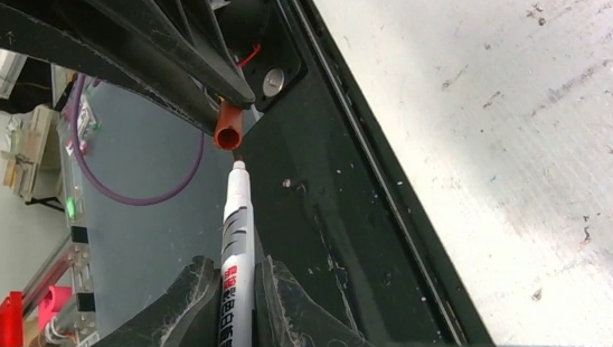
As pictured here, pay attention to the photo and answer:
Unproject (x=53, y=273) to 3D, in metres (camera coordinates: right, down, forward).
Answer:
(-0.458, 0.180, 0.820)

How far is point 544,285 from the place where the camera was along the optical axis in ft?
0.976

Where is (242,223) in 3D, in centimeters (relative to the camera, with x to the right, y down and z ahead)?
(-2.1, 1.6, 15.3)

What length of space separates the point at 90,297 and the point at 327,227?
1.599ft

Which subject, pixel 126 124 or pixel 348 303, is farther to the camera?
pixel 126 124

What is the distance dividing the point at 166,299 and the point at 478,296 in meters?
0.268

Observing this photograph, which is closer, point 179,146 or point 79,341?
point 179,146

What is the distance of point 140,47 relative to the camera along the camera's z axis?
213mm

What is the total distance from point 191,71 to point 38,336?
0.802m

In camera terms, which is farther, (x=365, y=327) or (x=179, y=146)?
(x=179, y=146)

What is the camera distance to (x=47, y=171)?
7.579 feet

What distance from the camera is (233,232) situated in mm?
149

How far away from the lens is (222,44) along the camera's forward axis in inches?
8.92

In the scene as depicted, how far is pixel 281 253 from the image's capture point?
0.448 m

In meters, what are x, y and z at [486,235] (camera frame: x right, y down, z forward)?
(0.115, 0.041, 0.327)

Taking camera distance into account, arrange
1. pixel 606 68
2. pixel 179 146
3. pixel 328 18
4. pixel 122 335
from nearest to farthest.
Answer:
pixel 122 335 → pixel 606 68 → pixel 328 18 → pixel 179 146

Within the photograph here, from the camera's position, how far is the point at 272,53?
0.507 meters

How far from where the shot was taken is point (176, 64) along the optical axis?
20.7cm

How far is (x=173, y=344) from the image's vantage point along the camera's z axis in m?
0.074

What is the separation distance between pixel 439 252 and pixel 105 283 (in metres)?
0.537

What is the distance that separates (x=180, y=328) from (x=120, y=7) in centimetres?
14.9

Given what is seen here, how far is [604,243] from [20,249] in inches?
101.13

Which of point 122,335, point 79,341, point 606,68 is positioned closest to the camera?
point 122,335
